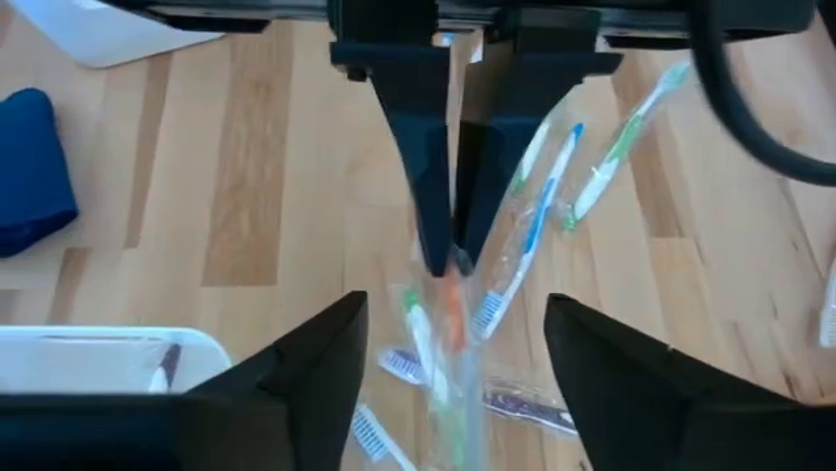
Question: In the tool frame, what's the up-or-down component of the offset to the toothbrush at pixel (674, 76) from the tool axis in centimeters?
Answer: 5.7 cm up

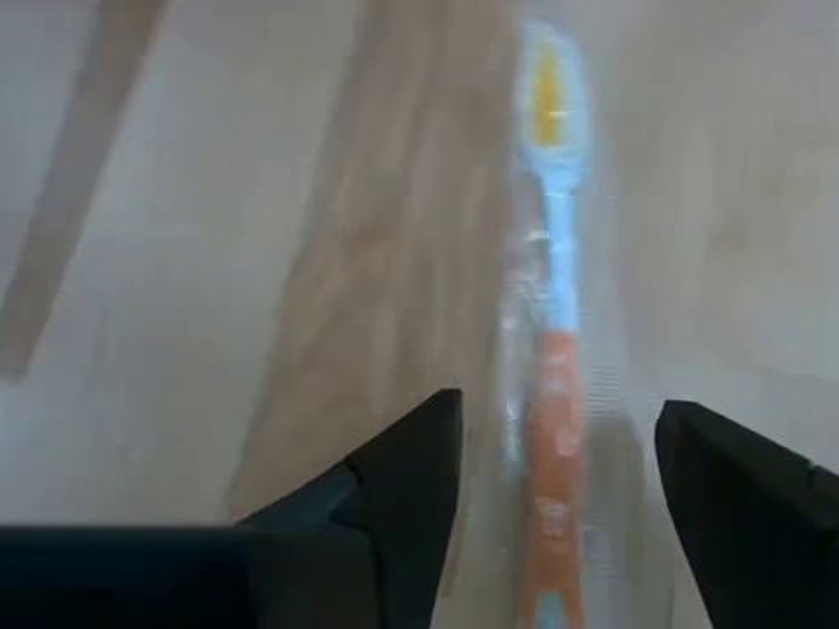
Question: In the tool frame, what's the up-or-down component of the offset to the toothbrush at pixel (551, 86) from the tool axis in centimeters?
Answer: 6.0 cm up

